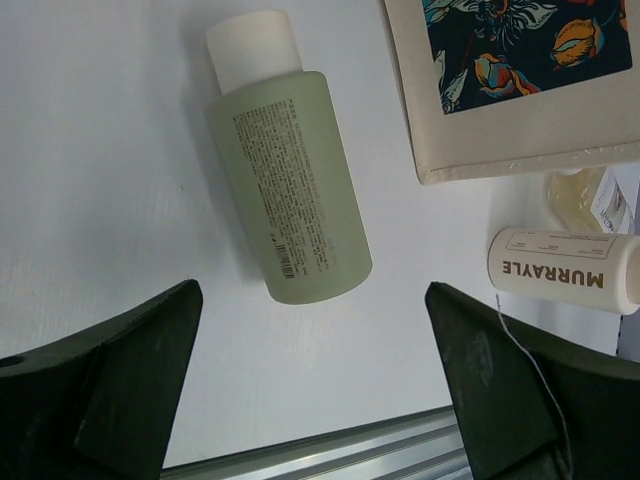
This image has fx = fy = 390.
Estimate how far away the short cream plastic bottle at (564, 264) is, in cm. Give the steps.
True span: about 6.5 cm
Edges: (562, 302), (566, 232)
Span in the image = sqrt((566 - 562)^2 + (302 - 232)^2) = 70 px
Depth = focal length * true span / span in the image = 390 * 6.5 / 70 = 36.2 cm
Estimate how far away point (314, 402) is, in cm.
29.9
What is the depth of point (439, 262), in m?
0.366
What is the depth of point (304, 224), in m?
0.205
